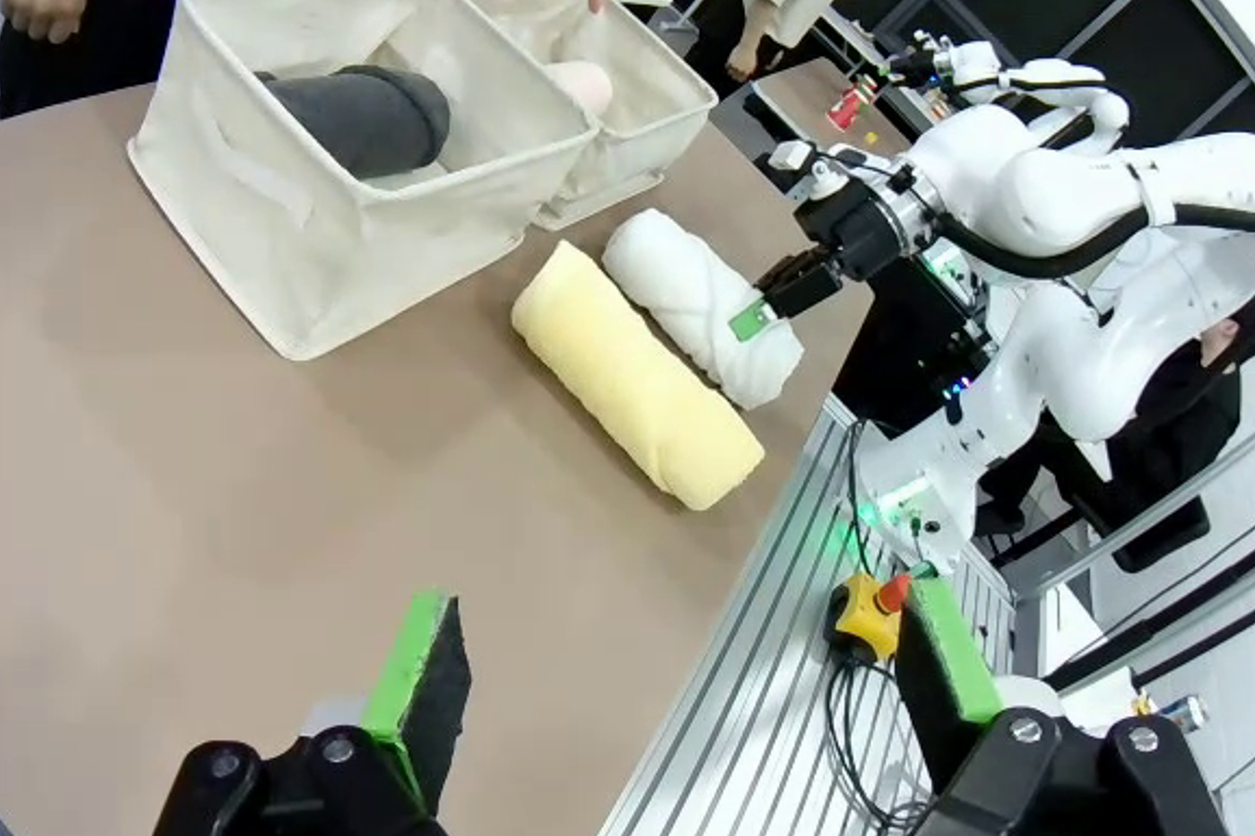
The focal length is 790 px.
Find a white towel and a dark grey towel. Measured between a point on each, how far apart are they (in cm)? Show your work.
White towel: at (695, 300), depth ≈ 69.8 cm
Dark grey towel: at (368, 111), depth ≈ 51.5 cm
Offset across the image ≈ 26.9 cm
Depth offset = 69.8 − 51.5 = 18.3 cm
Straight-line distance = √(offset across the image² + depth offset²) = √(26.9² + 18.3²) = 32.5 cm
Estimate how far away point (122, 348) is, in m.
0.366
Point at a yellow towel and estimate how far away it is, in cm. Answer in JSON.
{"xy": [630, 372], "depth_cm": 56.1}
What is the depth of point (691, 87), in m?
0.867
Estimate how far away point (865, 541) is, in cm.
102.1
